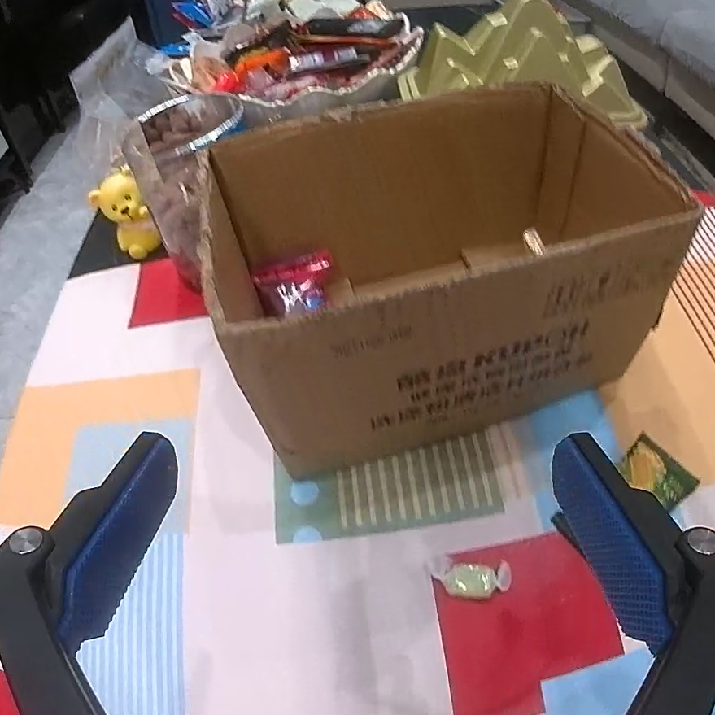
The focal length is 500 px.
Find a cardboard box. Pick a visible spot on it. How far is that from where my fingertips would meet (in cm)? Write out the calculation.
Where the fingertips would meet: at (363, 430), depth ≈ 13.1 cm
Cardboard box: at (449, 329), depth ≈ 20.5 cm
Ahead = object depth - fingertip depth = 20.5 - 13.1 = 7.4 cm
Right of the fingertips ≈ 3.5 cm
Down from the fingertips ≈ -2.3 cm
Distance = sqrt(ahead^2 + right^2 + down^2) = sqrt(7.4^2 + 3.5^2 + (-2.3)^2) = 8.5 cm
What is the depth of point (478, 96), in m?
0.289
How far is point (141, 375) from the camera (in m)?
0.357
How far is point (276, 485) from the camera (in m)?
0.290
